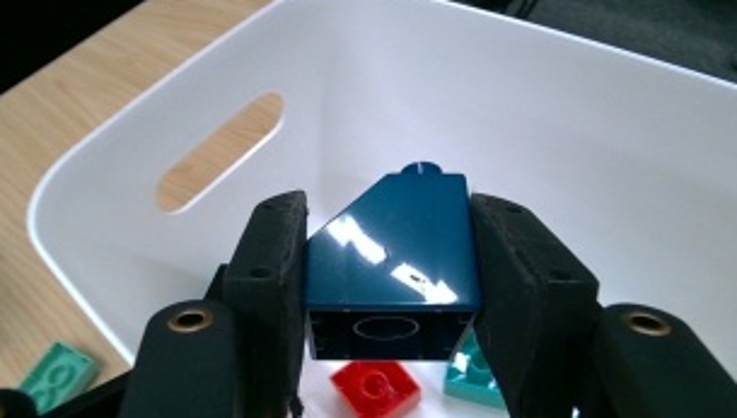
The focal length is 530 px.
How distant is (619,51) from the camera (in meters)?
0.190

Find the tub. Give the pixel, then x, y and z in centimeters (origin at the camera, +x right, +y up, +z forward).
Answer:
[607,136], at (9.5, 2.9, 21.4)

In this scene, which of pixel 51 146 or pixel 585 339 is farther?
pixel 51 146

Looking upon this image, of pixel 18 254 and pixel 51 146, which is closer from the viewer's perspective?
pixel 18 254

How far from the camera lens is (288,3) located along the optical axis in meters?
0.244

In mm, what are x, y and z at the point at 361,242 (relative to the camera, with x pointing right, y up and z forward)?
(-1, -7, 102)

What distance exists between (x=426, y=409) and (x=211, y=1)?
47.3 centimetres

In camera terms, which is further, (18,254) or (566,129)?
(18,254)

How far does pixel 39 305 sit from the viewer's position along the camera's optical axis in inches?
13.22

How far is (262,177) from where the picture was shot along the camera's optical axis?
0.285m

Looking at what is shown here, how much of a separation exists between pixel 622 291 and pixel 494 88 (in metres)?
0.120

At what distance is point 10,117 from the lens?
47.3 centimetres

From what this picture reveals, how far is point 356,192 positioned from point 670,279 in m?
0.180

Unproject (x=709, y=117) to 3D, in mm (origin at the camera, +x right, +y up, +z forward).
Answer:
(115, 31, 183)

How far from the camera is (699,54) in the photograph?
137.6cm

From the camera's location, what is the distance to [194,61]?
0.222 metres

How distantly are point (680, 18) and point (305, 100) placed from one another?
1.554m

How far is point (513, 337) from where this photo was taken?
3.24 inches

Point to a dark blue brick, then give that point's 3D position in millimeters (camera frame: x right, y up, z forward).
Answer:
[390,262], at (4, -10, 99)
